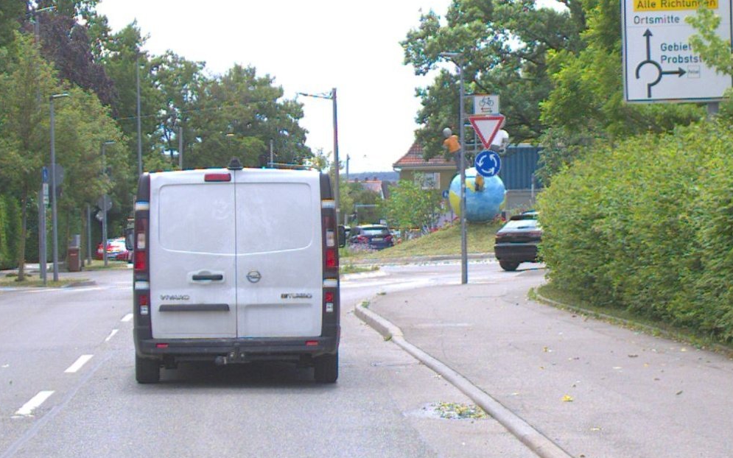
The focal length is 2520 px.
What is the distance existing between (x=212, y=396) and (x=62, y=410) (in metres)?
1.85

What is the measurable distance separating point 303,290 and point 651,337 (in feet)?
20.9

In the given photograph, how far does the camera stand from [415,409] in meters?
19.1

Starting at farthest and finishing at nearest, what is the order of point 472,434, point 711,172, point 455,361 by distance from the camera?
point 711,172, point 455,361, point 472,434

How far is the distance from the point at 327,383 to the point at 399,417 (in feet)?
11.0

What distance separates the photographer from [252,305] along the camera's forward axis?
21.6 metres

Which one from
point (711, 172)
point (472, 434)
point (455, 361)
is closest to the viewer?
point (472, 434)

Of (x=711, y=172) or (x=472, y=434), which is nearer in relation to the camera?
(x=472, y=434)

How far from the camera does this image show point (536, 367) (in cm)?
2304

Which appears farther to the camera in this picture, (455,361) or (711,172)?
(711,172)

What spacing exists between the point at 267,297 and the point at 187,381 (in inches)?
47.1

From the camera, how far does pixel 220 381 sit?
22.1 metres

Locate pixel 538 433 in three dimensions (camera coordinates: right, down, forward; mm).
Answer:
(1162, 1370, 17028)

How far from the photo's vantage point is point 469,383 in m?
21.9

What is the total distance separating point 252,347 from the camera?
70.7 feet

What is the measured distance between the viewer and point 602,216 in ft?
122

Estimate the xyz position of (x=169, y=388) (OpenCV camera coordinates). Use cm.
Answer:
(-166, 134, 2129)

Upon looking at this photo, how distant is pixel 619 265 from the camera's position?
35659 millimetres

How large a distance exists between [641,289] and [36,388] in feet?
49.8

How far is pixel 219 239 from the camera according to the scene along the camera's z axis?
21.7 metres

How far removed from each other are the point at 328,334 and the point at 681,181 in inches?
355

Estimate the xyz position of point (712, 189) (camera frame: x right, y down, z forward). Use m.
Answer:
(3.74, -0.42, 27.41)
